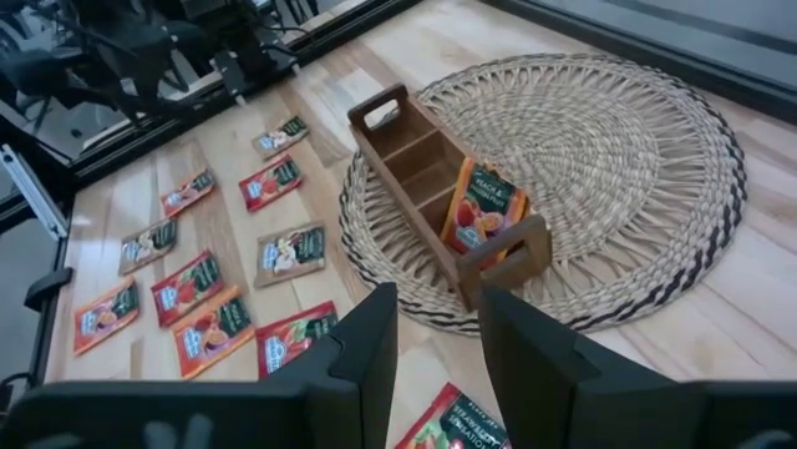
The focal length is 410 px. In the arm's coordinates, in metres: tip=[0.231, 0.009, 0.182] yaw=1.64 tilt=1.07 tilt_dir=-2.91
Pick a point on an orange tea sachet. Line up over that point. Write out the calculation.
Orange tea sachet: at (488, 206)
Going straight down, the gripper lands at: (499, 447)
Error right in the picture ≈ 0.019 m (measured parallel to the ground, though from here the point appears left of the landing spot)
Error up in the picture ≈ 0.155 m
Picture right, in the arm's axes = (cos(yaw), sin(yaw)) = (cos(1.64), sin(1.64)) = (-0.069, 0.998)
Picture up, in the arm's axes = (-sin(yaw), cos(yaw)) = (-0.998, -0.069)
Move = error right × picture right + error up × picture up = 0.019 × (-0.069, 0.998) + 0.155 × (-0.998, -0.069) = (-0.156, 0.008) m
Goal = tip + move = (0.231, 0.009) + (-0.156, 0.008) = (0.075, 0.017) m
Length of the move = √((-0.156)² + 0.008²) = 0.156 m
Lined up to begin with (within 0.02 m)? 0.156 ≥ 0.02, so no
